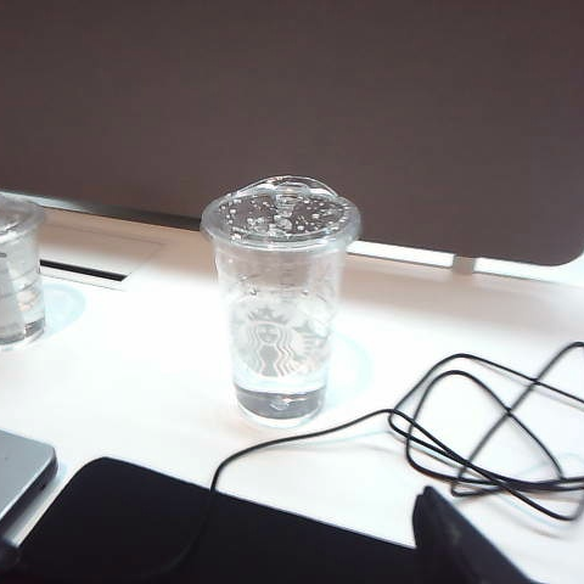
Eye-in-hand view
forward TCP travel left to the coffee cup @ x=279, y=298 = 20.6 centimeters.
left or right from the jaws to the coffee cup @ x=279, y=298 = Right.
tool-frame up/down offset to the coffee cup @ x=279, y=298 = 8.8 centimeters down.
